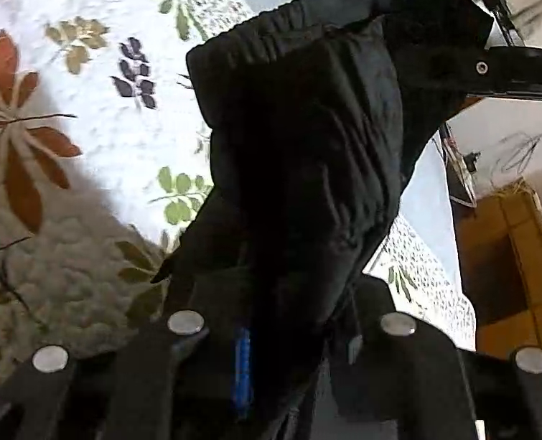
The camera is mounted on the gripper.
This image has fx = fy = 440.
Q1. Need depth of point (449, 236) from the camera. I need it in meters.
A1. 1.320m.

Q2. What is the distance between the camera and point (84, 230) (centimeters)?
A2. 30.6cm.

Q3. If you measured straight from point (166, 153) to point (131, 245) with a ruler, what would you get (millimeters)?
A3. 120mm.

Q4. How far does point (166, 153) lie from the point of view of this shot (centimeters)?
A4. 42.4cm.

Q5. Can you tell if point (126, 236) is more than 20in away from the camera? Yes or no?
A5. No.

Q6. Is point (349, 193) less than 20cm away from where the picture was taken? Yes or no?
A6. Yes.

